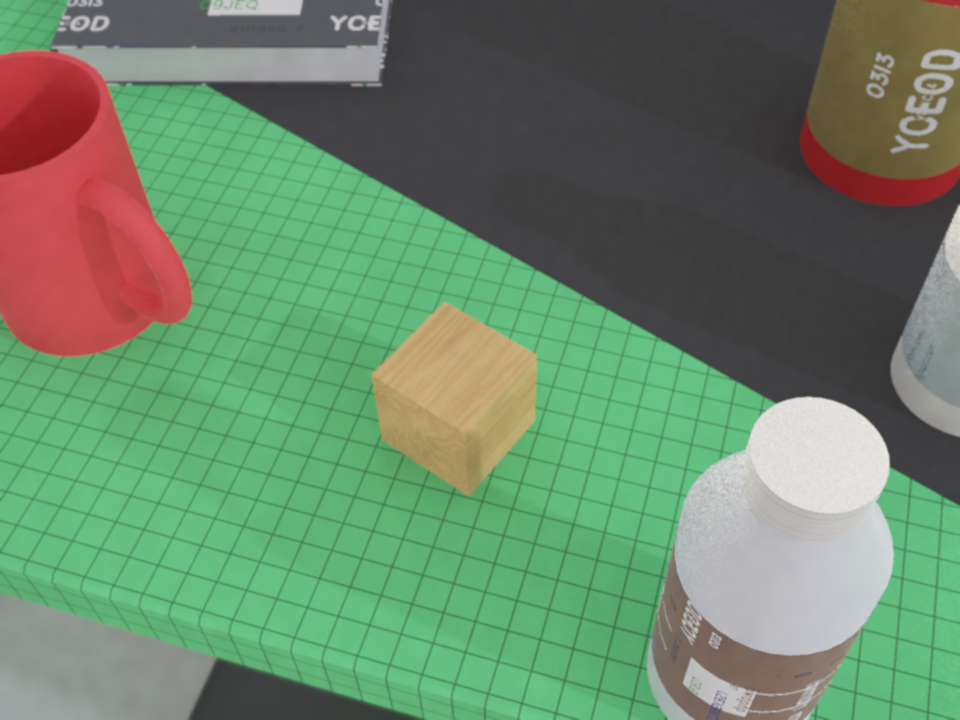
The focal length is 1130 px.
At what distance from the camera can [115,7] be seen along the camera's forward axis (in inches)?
20.49

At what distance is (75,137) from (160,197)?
5.9 cm

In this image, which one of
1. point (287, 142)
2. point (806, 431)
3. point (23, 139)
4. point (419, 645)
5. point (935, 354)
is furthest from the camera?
point (287, 142)

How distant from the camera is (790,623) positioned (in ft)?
0.856

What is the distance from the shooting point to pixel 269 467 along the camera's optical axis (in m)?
0.393

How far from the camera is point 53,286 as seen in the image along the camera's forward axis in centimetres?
39.4

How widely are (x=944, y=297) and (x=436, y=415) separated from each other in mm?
168

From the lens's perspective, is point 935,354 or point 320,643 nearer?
point 320,643

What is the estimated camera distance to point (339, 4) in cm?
51.8

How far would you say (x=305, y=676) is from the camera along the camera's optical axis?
0.369 metres

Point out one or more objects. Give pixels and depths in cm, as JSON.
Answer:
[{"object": "mug", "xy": [62, 221], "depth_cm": 37.4}]

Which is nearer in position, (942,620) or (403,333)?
(942,620)

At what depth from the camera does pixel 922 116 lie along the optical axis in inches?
16.76

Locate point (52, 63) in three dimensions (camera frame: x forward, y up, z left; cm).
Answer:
(39.3, 10.3, 14.9)

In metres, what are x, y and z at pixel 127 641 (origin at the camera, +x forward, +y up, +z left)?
(1.100, -0.275, 0.344)

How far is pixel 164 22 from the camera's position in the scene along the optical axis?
1.683 ft

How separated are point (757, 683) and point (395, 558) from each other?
130 mm

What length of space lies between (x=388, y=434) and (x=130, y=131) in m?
0.208
